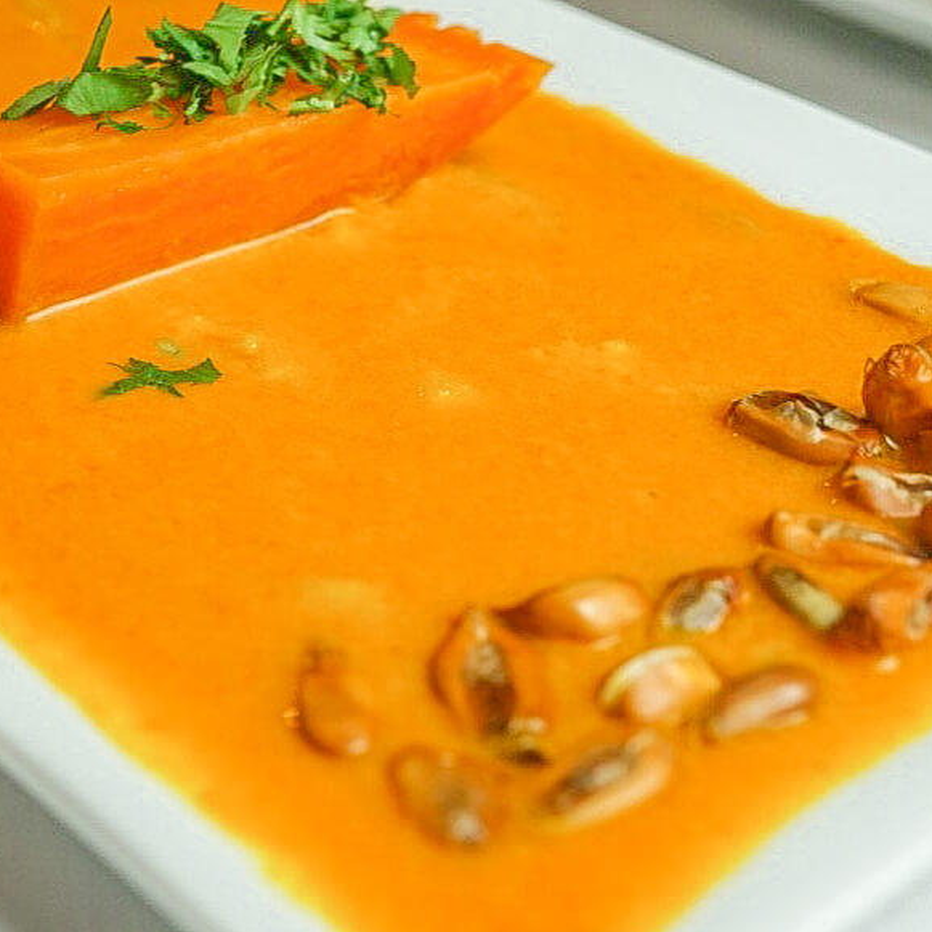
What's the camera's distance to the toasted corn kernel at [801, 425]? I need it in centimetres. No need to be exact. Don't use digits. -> Thirty-five centimetres.
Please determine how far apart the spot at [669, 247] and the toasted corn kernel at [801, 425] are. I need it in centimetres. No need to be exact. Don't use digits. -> Five centimetres.
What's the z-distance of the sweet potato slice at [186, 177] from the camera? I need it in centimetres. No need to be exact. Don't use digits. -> Thirty-eight centimetres.
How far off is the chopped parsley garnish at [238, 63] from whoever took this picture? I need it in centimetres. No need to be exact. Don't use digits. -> Thirty-nine centimetres.
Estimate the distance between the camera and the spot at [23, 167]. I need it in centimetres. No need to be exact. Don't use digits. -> Thirty-seven centimetres.
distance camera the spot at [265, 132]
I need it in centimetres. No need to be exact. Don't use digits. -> Thirty-eight centimetres.
